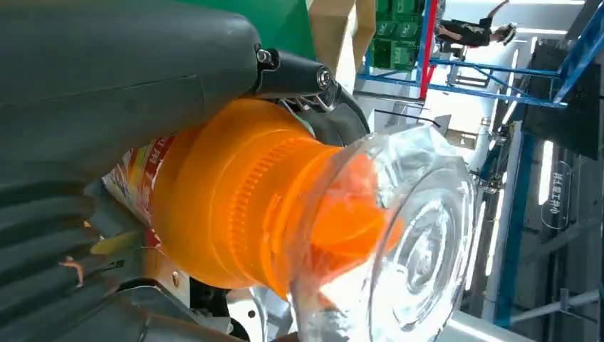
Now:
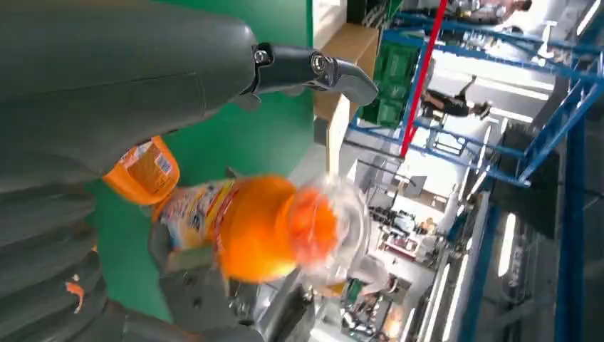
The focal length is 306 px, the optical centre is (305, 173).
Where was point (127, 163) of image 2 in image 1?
hidden
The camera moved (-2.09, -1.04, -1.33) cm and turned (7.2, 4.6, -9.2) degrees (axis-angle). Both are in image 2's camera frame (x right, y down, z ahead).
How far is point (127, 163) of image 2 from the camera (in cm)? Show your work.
Match in image 1: hidden, so can't triangulate
Depth ~ 35.5 cm
